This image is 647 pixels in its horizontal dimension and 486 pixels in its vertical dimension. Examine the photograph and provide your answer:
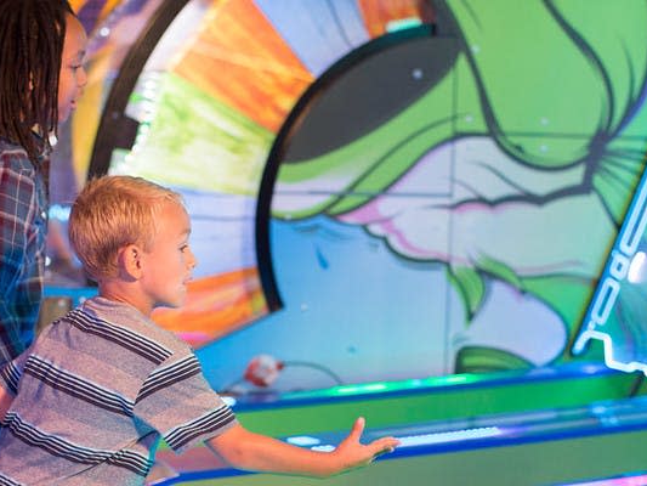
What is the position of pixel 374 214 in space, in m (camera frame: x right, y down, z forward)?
(0.16, -0.09, 3.82)

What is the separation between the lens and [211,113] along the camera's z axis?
3.54 metres

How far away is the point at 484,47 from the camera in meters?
3.90

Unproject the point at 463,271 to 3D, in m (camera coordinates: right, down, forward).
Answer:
(0.46, 0.09, 3.99)

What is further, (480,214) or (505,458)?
(480,214)

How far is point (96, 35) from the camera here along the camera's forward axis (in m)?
3.34

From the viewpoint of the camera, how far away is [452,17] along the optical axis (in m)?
3.83

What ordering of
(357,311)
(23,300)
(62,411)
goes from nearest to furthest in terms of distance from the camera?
(62,411) → (23,300) → (357,311)

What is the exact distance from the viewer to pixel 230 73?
355 cm

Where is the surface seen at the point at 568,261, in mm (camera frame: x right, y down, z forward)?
(848, 65, 4197)

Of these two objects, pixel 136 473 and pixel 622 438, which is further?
pixel 622 438

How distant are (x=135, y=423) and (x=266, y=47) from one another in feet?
7.26

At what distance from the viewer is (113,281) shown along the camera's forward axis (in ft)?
5.23

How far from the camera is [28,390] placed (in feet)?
5.13

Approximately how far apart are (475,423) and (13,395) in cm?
189

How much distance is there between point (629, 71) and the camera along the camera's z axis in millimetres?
4163

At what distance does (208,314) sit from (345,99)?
0.78 meters

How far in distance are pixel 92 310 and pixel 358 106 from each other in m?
2.25

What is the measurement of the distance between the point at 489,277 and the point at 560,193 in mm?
387

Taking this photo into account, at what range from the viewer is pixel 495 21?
12.8 ft

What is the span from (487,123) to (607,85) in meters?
0.50

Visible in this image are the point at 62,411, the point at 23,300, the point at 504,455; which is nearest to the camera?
the point at 62,411

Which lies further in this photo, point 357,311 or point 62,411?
point 357,311
